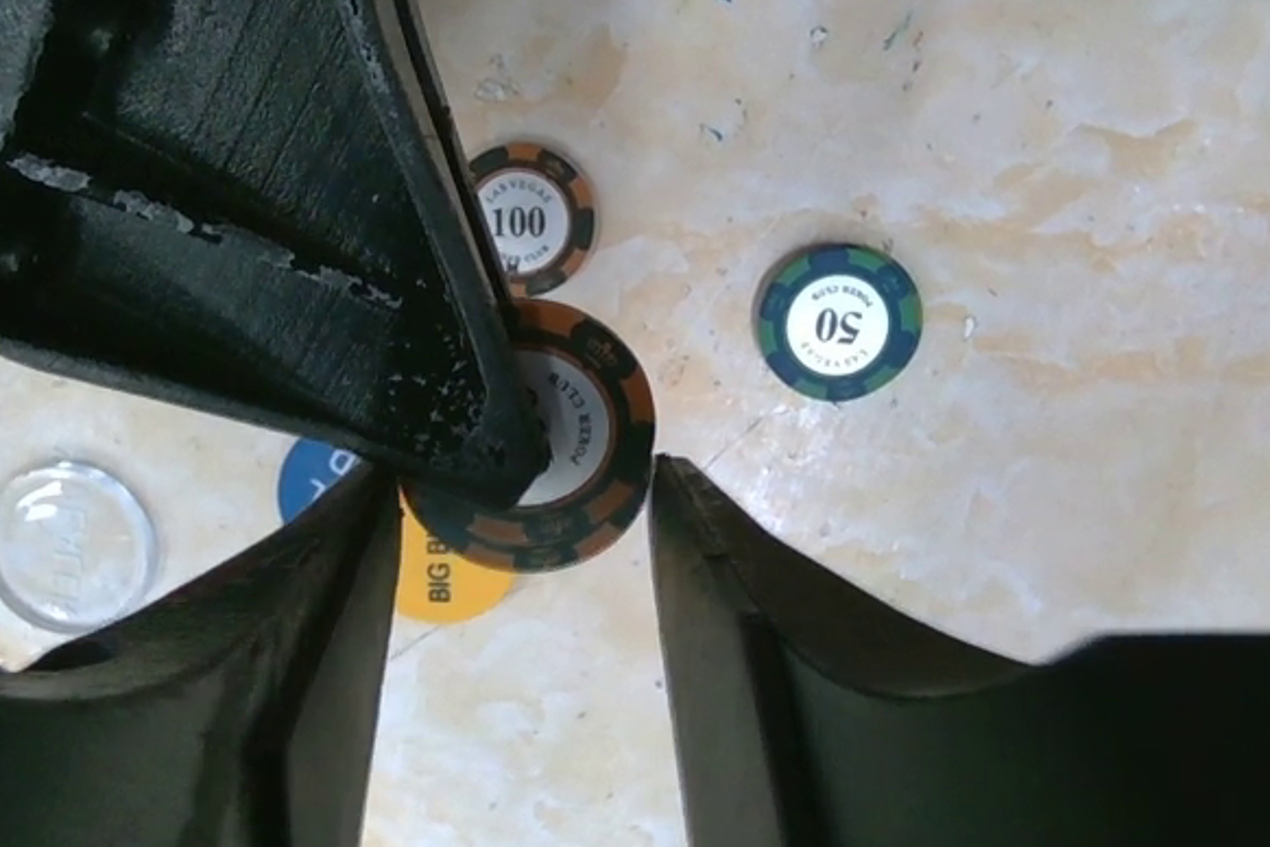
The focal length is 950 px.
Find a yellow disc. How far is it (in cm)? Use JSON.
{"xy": [450, 588], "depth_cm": 25.9}
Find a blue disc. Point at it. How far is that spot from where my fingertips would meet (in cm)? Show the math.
Where the fingertips would meet: pixel (532, 473), depth ≈ 14.9 cm
Blue disc: pixel (843, 304), depth ≈ 24.2 cm
Ahead = object depth − fingertip depth = 24.2 − 14.9 = 9.3 cm
Right of the fingertips ≈ 7.7 cm
Down from the fingertips ≈ -3.0 cm
Total distance = √(ahead² + right² + down²) = √(9.3² + 7.7² + (-3.0)²) = 12.4 cm
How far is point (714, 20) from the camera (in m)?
0.24
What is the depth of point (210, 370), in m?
0.12
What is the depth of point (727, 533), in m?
0.11
